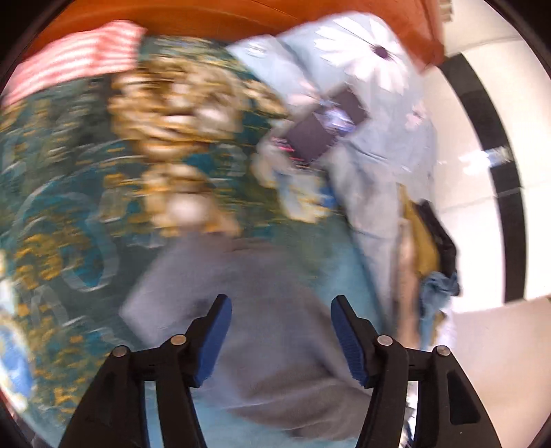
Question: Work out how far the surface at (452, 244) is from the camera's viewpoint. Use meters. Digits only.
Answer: 0.388

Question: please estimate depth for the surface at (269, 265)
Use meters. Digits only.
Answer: 0.272

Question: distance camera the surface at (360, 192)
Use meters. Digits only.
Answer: 0.369

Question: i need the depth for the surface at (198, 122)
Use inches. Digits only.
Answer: 9.3

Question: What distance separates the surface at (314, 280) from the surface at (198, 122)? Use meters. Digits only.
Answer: 0.286

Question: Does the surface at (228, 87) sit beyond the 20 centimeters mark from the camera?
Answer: Yes.

